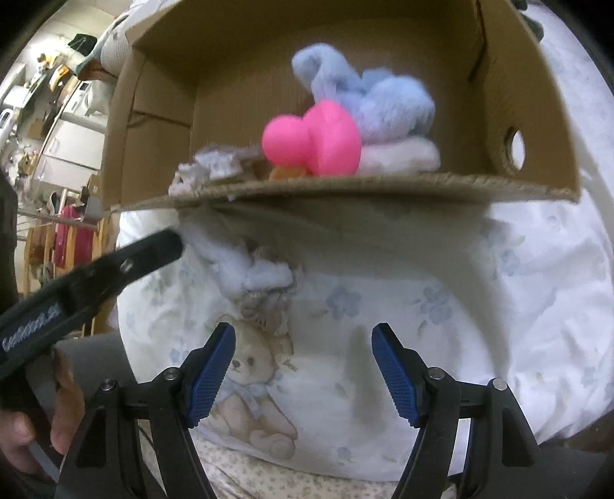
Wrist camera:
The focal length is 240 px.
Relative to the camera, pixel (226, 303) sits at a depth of 7 in.
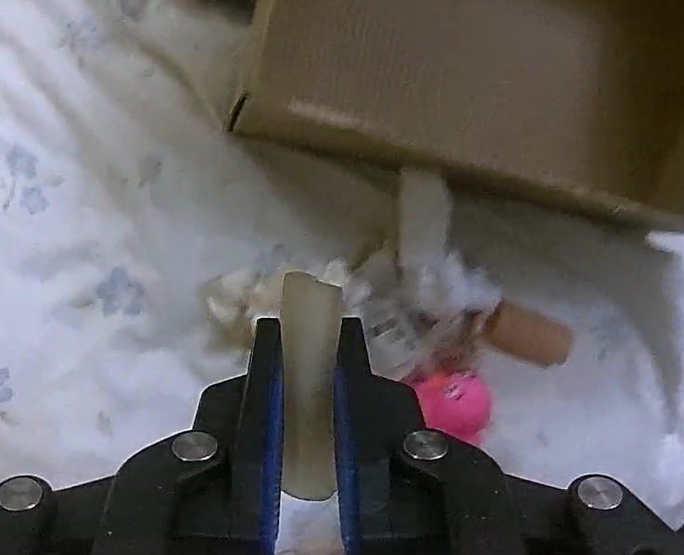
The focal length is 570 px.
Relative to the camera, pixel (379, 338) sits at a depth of 10 in.
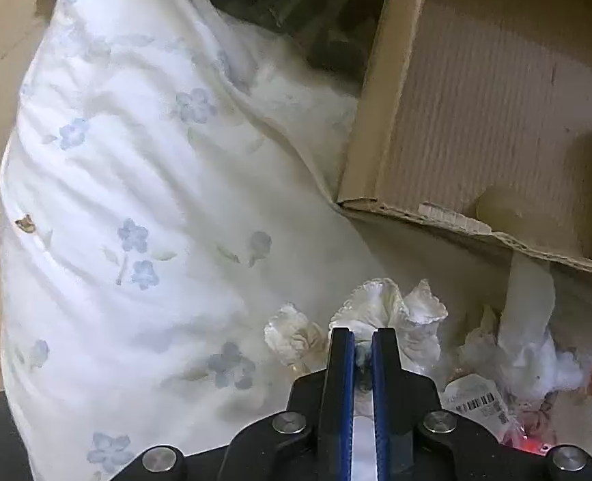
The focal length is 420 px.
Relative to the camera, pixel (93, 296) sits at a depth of 7 in.
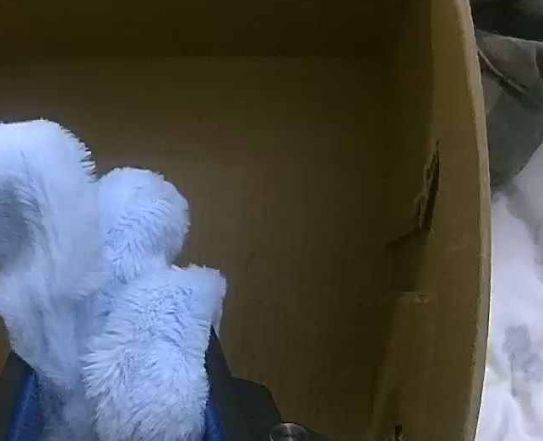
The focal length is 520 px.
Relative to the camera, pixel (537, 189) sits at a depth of 9 in.
